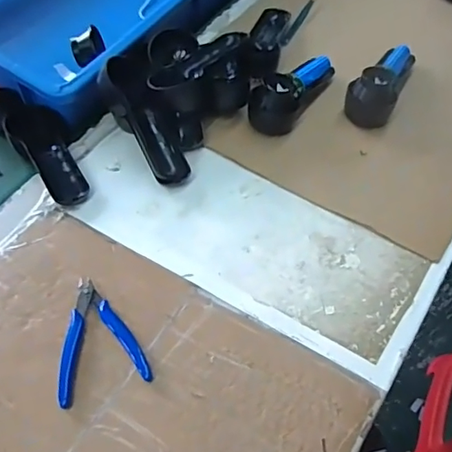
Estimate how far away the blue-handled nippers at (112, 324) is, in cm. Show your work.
Edges: (87, 279), (62, 408)
Physical span ≈ 12.0 cm
Apparent span = √((87 − 62)² + (408 − 279)²) = 131 px
Focal length ≈ 500 px
Depth = focal length × physical span / apparent span = 500 × 12.0 / 131 = 45.8 cm
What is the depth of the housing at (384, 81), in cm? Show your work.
Edges: (398, 45), (361, 127)
Physical span ≈ 11.4 cm
Apparent span = √((398 − 361)² + (127 − 45)²) = 90 px
Depth = focal length × physical span / apparent span = 500 × 11.4 / 90 = 63.3 cm
